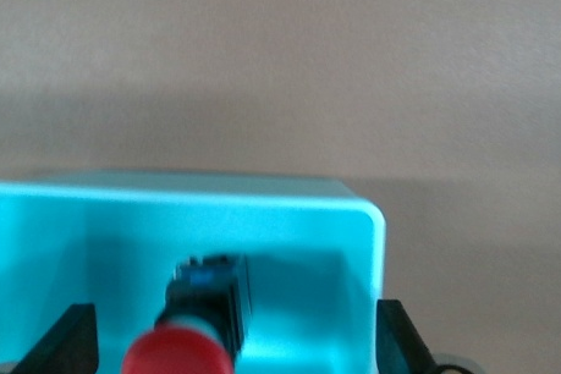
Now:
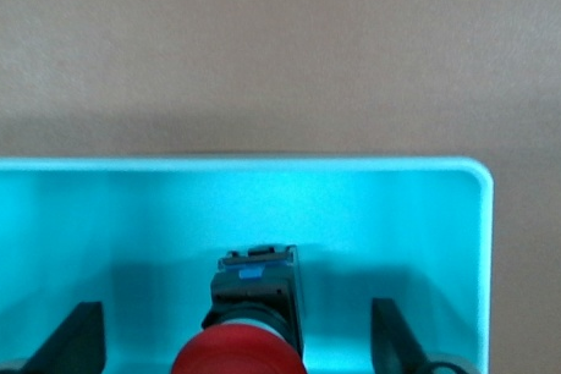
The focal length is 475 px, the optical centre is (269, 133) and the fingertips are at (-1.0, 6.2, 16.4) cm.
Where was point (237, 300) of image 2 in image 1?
[185, 303]
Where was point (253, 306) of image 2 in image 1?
[197, 309]
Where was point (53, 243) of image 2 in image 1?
[35, 248]
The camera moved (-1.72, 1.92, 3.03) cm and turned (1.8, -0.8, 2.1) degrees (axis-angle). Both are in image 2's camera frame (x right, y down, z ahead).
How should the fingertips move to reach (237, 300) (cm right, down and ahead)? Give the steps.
Same point in image 1: (185, 303)
Lens distortion: small
Without the rotation = (185, 303) rotated by (-1.8, 0.8, -2.1) degrees = (197, 323)
Shift in x = 197 − 237 = -40 px
Pixels from centre = 197 − 269 = -72 px
Depth = (focal length × move right − pixels from centre × move ahead) / shift = (475 × (-1.72) − (-72) × 3.03) / (-40) = (-817 − (-218.16)) / (-40) = -598.84 / (-40) = 15.0 cm
Right of the camera = (x − centre x) × depth / focal length = (237 − 269) × 15.0 / 475 = -1.0 cm
Down from the camera = (y − centre y) × depth / focal length = (300 − 133) × 15.0 / 475 = 5.3 cm
Offset = (right, down, depth) − fingertips = (-1.0, 5.3, 15.0) − (-1.0, 6.2, 16.4) = (0.0, -0.9, -1.4) cm
Between the fingers? maybe
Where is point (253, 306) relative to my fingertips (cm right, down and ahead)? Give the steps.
Same point in image 1: (197, 309)
Lens distortion: small
Without the rotation = (197, 309) rotated by (-1.8, 0.8, -2.1) degrees = (210, 328)
Shift in x = 210 − 253 = -43 px
Pixels from centre = 210 − 269 = -59 px
Depth = (focal length × move right − pixels from centre × move ahead) / shift = (475 × (-1.72) − (-59) × 3.03) / (-43) = (-817 − (-178.77)) / (-43) = -638.23 / (-43) = 14.8 cm
Right of the camera = (x − centre x) × depth / focal length = (253 − 269) × 14.8 / 475 = -0.5 cm
Down from the camera = (y − centre y) × depth / focal length = (306 − 133) × 14.8 / 475 = 5.4 cm
Offset = (right, down, depth) − fingertips = (-0.5, 5.4, 14.8) − (-1.0, 6.2, 16.4) = (0.5, -0.8, -1.6) cm
Between the fingers? yes
